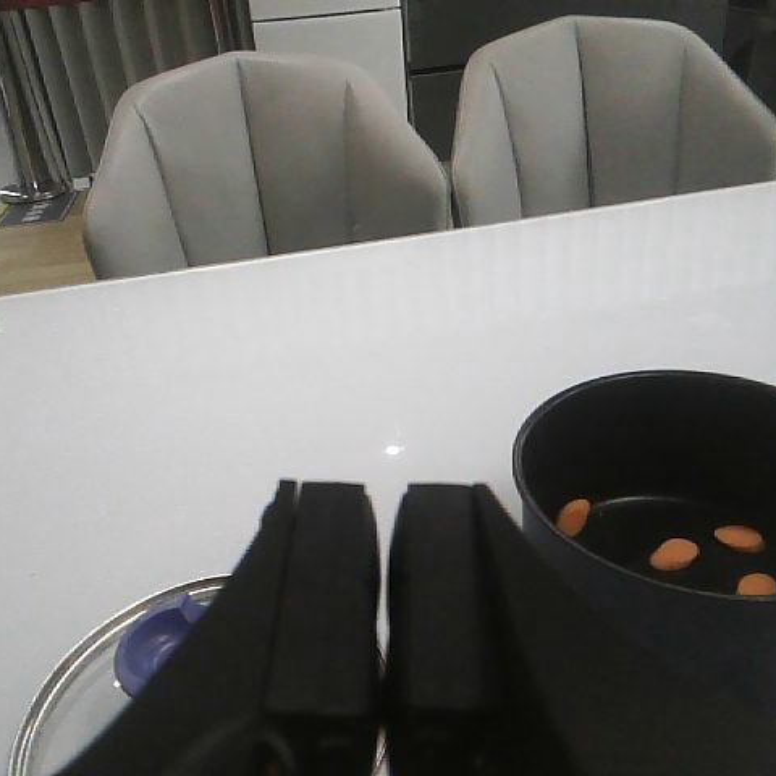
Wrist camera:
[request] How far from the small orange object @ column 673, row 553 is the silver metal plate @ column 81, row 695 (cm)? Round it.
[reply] 31 centimetres
